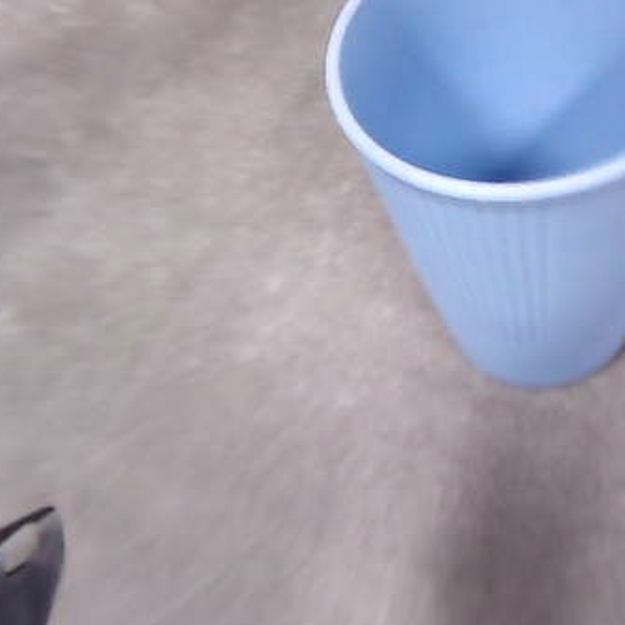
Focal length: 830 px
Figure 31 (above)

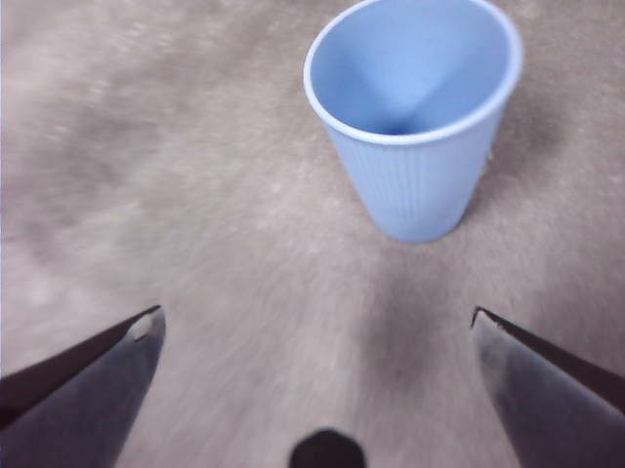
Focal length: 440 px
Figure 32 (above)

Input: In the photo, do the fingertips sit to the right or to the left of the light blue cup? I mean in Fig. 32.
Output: Left.
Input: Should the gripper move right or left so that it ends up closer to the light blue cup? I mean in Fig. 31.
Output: Right.
